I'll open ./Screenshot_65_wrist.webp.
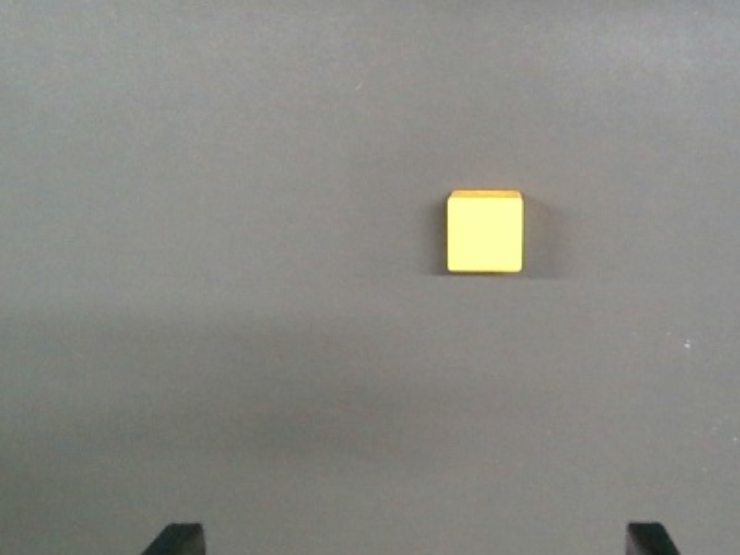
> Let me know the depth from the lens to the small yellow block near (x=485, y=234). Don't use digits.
nineteen inches
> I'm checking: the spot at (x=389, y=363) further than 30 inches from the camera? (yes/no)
no
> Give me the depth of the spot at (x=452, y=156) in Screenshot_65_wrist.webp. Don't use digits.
twenty inches
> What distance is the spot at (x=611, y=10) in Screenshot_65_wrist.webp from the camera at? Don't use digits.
nineteen inches
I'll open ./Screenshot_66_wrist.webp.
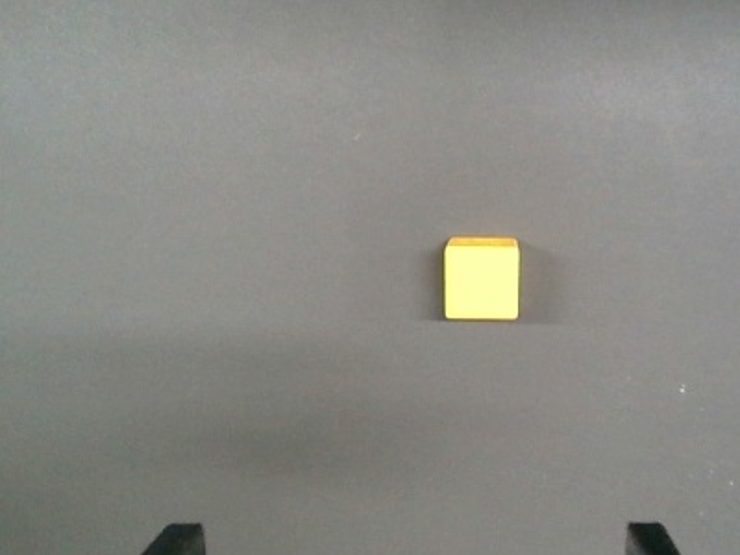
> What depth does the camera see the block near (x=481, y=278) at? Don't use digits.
nineteen inches
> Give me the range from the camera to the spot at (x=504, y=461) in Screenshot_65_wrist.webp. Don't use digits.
twenty-two inches
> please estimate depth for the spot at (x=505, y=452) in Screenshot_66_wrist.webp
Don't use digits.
twenty-two inches
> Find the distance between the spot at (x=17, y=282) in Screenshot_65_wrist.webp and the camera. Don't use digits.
twenty-three inches
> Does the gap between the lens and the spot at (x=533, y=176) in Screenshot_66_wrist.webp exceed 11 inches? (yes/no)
yes
